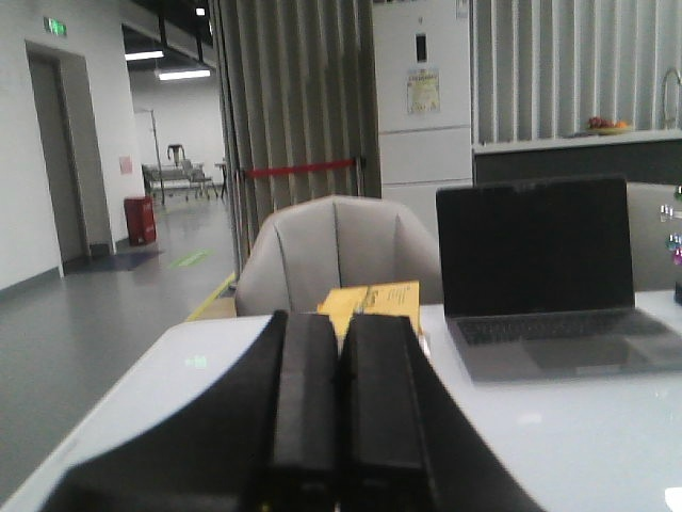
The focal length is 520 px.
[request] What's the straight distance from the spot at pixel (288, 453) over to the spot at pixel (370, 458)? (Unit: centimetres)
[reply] 1.2 centimetres.
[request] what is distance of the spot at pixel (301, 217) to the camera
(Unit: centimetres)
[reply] 123.0 centimetres.
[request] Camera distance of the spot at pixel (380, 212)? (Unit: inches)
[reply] 48.8 inches.
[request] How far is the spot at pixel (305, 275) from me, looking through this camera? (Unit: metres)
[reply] 1.209 metres.
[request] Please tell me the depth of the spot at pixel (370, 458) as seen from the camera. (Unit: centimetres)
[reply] 7.1 centimetres.
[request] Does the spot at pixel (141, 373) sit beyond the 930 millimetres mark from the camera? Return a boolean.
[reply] False
